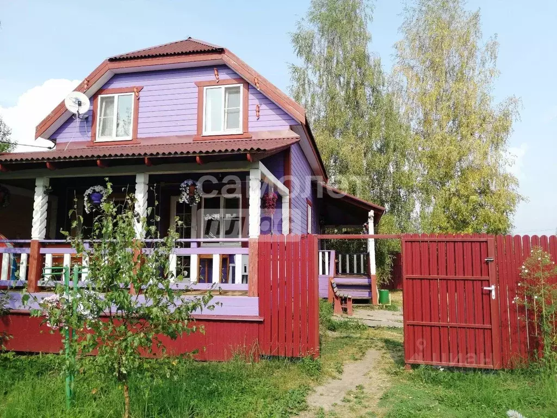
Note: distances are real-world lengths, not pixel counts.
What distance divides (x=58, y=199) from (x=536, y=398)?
1138cm

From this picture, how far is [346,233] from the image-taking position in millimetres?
22062

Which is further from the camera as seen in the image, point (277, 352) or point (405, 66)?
point (405, 66)

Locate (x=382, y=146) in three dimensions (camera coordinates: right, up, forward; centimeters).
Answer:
(519, 315, 1920)

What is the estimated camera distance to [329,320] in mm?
9078

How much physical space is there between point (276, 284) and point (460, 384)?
2860 millimetres

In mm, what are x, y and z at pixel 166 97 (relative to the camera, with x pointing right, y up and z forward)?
(-2919, 2904, 10016)

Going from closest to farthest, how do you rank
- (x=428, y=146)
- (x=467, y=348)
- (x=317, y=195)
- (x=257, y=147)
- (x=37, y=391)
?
(x=37, y=391) → (x=467, y=348) → (x=257, y=147) → (x=317, y=195) → (x=428, y=146)

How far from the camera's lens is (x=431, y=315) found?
222 inches

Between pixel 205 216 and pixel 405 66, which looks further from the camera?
pixel 405 66

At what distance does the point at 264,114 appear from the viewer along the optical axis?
949cm

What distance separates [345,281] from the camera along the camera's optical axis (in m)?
12.8

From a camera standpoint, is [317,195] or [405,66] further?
[405,66]

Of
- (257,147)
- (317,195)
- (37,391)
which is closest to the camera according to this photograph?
(37,391)

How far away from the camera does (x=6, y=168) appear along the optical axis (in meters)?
7.68

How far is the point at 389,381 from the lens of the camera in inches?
213

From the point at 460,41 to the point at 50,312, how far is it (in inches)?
804

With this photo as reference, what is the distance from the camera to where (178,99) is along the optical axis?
9945 millimetres

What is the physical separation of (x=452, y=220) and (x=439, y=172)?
221 cm

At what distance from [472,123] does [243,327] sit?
49.9 feet

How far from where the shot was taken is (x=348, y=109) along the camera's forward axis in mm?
20031

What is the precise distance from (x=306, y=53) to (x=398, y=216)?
10208mm

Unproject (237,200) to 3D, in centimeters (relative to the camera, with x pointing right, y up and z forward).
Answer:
(-105, 22, 997)
